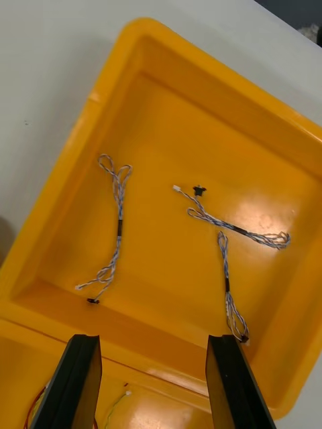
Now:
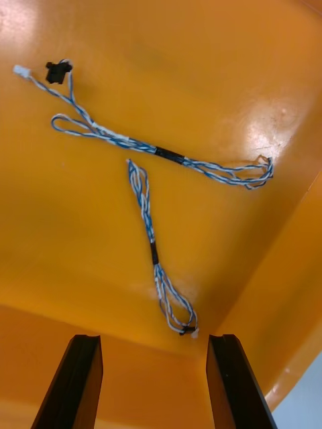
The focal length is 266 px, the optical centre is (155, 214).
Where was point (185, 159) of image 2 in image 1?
[247, 232]
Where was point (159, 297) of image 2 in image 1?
[227, 314]
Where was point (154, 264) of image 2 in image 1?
[226, 292]
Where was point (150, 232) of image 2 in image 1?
[226, 272]
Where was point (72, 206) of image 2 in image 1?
[187, 255]
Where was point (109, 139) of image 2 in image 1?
[211, 220]
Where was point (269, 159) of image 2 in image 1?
[287, 234]
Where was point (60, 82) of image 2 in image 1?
[200, 195]
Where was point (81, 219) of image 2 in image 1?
[191, 263]
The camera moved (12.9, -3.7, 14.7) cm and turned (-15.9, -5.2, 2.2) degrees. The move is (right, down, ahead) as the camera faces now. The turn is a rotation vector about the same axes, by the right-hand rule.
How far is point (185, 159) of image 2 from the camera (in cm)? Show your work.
In image 1: (247, 232)
Lens distortion: small
Corrected for the turn = (247, 232) rotated by (15.9, 5.2, -2.2) degrees = (277, 152)
Disparity in x = 277 - 185 = 92 px
Pixels from centre = 277 - 155 = 122 px
Depth = (focal length * move right - pixels from centre * move ahead) / disparity = (266 * 12.9 - 122 * 14.7) / 92 = (3431.4 - 1793.4) / 92 = 1638 / 92 = 17.8 cm
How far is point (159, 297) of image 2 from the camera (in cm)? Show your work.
In image 1: (227, 314)
Lens distortion: small
Corrected for the turn = (227, 314) rotated by (15.9, 5.2, -2.2) degrees = (251, 234)
Disparity in x = 251 - 159 = 92 px
Pixels from centre = 251 - 155 = 96 px
Depth = (focal length * move right - pixels from centre * move ahead) / disparity = (266 * 12.9 - 96 * 14.7) / 92 = (3431.4 - 1411.2) / 92 = 2020.2 / 92 = 22.0 cm
